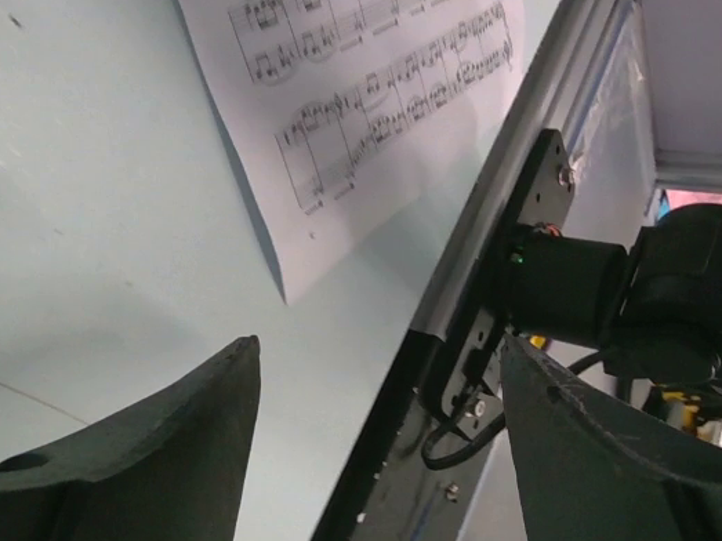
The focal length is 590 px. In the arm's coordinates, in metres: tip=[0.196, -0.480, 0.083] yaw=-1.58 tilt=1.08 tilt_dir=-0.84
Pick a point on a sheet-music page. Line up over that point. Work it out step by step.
Sheet-music page: pixel (359, 33)
Where the gripper would land: (200, 297)
Offset right in the picture ~ 0.079 m
Offset up in the picture ~ 0.089 m
Picture right, in the arm's axes = (cos(yaw), sin(yaw)) = (cos(-1.58), sin(-1.58)) = (-0.009, -1.000)
Picture up, in the arm's axes = (-sin(yaw), cos(yaw)) = (1.000, -0.009)
Move = offset right * picture right + offset up * picture up = 0.079 * (-0.009, -1.000) + 0.089 * (1.000, -0.009) = (0.088, -0.080) m
New position = tip + move = (0.196, -0.480) + (0.088, -0.080) = (0.284, -0.560) m
Distance to move = sqrt(0.088**2 + (-0.080)**2) = 0.119 m
Lined up before the move (within 0.02 m)? 0.119 >= 0.02, so no
